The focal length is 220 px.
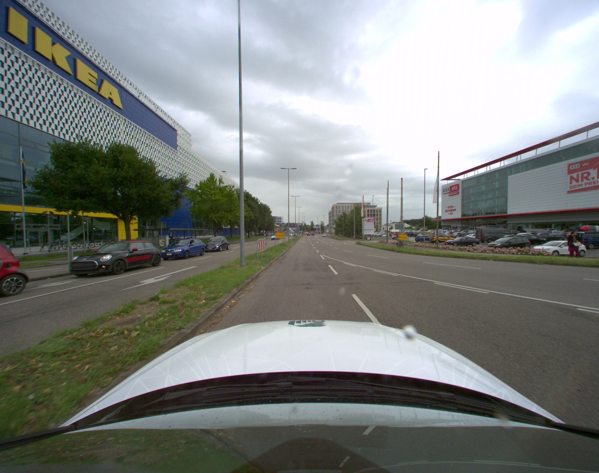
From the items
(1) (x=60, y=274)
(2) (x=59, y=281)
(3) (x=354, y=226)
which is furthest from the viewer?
(3) (x=354, y=226)

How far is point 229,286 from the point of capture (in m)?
5.90

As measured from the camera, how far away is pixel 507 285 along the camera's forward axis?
265 inches

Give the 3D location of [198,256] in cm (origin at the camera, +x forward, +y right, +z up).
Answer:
(1811, -851, -171)

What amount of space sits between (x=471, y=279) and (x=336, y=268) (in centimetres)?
516

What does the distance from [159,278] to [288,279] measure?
15.5 feet

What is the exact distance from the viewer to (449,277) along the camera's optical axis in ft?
26.4

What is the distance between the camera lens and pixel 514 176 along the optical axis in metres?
79.0

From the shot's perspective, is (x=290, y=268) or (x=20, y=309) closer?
(x=20, y=309)

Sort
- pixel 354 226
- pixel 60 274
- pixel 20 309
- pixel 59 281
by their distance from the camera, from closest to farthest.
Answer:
pixel 20 309, pixel 59 281, pixel 60 274, pixel 354 226

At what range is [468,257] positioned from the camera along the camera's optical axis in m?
15.3

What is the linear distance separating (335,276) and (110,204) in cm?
2153

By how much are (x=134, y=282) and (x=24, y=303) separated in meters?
2.49

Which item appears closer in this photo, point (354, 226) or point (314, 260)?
point (314, 260)

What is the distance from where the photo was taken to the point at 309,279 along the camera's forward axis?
314 inches

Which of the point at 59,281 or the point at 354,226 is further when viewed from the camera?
the point at 354,226

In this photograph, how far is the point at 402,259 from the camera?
1482 centimetres

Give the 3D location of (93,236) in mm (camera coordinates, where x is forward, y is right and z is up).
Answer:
(37983, -35717, -171)

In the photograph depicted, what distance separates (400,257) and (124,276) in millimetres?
16186

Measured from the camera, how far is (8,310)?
4914 mm

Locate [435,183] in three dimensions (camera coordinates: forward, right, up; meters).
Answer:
(25.95, 15.28, 5.87)

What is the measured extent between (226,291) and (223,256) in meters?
12.1

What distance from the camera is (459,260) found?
1431 cm
